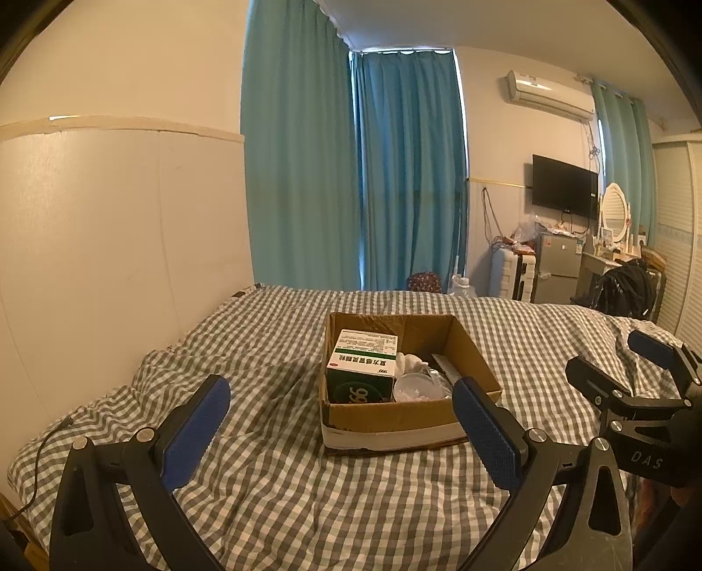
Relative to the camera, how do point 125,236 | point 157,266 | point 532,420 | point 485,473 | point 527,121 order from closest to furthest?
point 485,473, point 532,420, point 125,236, point 157,266, point 527,121

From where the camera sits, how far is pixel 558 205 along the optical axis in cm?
156.8

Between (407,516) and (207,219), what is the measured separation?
693 mm

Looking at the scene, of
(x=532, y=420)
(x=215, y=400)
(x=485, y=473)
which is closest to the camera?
(x=215, y=400)

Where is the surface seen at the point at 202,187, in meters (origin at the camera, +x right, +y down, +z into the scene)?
(-0.333, -0.271, 0.552)

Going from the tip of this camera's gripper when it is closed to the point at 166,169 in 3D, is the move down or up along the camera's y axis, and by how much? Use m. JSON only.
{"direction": "up", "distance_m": 0.311}

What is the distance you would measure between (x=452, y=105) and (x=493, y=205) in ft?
3.024

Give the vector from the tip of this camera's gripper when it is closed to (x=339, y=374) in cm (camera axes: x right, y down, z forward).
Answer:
(-0.1, 5.1, 17.6)

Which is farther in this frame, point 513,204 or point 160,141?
point 513,204

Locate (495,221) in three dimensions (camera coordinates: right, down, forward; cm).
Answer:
(125.0, -63.7, 187.0)

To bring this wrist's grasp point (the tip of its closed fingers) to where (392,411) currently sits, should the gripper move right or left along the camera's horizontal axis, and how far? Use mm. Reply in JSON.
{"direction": "right", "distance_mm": 53}

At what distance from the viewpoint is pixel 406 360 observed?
1.314 feet

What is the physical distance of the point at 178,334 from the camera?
516 millimetres

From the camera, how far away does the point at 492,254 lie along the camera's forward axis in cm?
188.7

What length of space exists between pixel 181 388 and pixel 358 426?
0.295 metres

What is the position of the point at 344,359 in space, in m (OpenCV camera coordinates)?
(0.004, 0.071, 0.322)

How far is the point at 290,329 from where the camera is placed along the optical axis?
0.577m

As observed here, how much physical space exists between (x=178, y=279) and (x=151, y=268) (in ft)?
0.259

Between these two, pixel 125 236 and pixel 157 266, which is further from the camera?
pixel 157 266

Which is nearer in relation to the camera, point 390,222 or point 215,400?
point 215,400

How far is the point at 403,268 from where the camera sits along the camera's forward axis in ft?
7.434

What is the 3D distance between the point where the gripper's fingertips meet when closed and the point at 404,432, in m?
0.196

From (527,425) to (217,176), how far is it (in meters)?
0.831

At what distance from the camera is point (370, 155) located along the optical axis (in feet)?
6.750

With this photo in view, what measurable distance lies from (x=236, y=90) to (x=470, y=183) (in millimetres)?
1888

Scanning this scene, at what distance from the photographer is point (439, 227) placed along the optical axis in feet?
6.827

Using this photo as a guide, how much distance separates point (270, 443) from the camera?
0.986 ft
